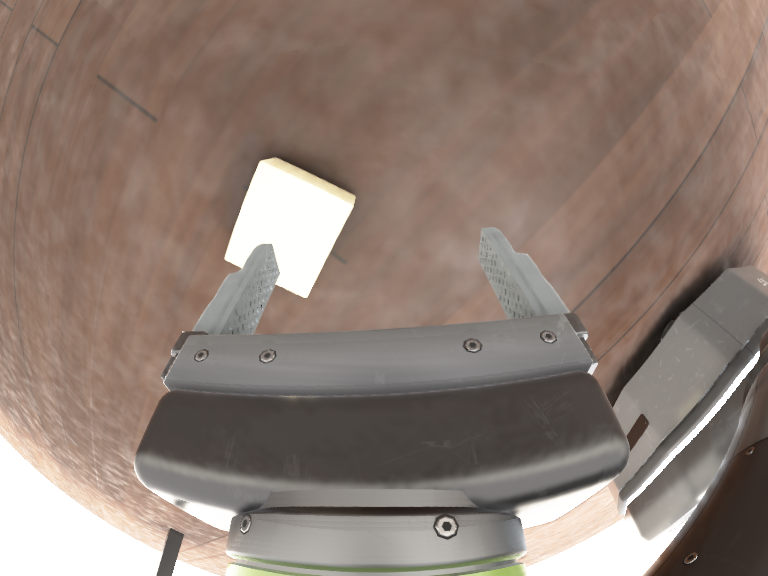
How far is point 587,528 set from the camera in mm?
912

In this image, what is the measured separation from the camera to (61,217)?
23.7 centimetres

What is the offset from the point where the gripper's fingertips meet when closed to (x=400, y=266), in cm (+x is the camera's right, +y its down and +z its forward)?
(1.9, 0.0, 12.8)

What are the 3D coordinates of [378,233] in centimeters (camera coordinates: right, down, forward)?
(-0.5, -4.9, 27.6)

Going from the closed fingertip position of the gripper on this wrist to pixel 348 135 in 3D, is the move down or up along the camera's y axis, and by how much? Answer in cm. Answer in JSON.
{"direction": "up", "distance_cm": 10.6}

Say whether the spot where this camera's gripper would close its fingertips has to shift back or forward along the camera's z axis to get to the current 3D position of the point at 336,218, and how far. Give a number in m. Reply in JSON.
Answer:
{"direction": "forward", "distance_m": 0.065}

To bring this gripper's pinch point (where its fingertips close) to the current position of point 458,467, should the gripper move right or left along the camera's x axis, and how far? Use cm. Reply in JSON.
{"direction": "right", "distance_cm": 1.7}

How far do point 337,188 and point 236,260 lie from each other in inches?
4.09

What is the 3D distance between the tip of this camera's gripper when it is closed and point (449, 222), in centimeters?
13.3

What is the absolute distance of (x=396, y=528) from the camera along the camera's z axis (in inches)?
1.30

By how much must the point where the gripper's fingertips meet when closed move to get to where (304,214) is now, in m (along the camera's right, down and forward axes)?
(-0.056, -0.036, 0.062)

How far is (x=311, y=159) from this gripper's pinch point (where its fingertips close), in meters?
0.133

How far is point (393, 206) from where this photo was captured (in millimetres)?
265

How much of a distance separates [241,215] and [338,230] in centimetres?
7.9

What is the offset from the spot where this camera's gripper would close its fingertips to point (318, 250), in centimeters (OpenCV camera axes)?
(-4.8, -0.9, 7.6)

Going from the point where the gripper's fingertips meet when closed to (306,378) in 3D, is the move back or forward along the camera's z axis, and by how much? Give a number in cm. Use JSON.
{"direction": "back", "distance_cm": 9.6}

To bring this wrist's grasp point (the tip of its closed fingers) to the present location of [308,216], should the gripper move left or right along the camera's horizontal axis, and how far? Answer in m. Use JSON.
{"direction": "left", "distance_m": 0.053}

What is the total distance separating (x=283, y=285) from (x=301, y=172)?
0.311ft

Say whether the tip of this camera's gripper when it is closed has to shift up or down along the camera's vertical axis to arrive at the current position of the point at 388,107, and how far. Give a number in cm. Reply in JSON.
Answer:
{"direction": "up", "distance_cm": 12.8}

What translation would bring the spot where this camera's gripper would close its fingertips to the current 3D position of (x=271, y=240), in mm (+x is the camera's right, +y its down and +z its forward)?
(-85, -18, 70)
